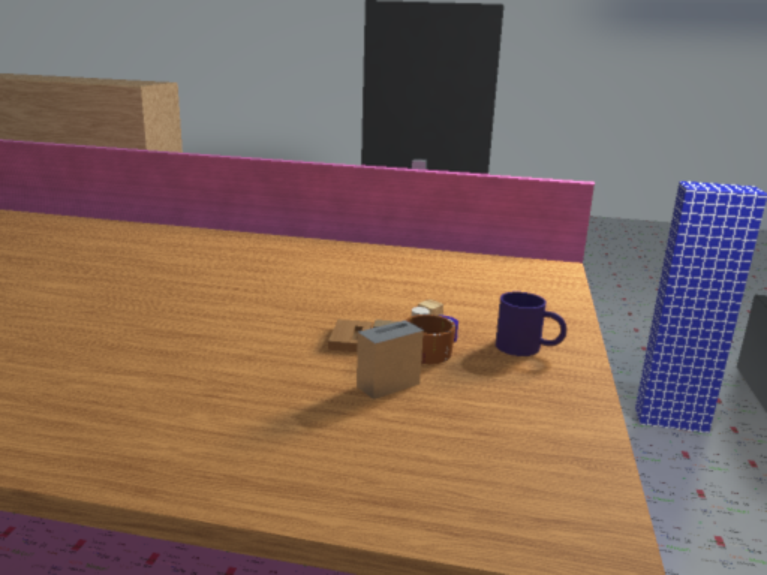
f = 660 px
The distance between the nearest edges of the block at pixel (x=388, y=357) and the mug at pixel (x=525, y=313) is 165 mm.
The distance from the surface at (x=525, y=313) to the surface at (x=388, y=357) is 231 mm.
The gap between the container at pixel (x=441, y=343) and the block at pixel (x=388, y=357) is 35 mm.
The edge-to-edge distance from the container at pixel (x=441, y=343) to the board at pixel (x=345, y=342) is 55 mm.
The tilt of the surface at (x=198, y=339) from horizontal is 0°.
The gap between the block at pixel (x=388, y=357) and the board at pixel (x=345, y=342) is 77 mm.
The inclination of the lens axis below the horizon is 21°.
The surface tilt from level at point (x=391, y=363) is 90°.
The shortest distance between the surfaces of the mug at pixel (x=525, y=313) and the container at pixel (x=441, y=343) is 71 mm.
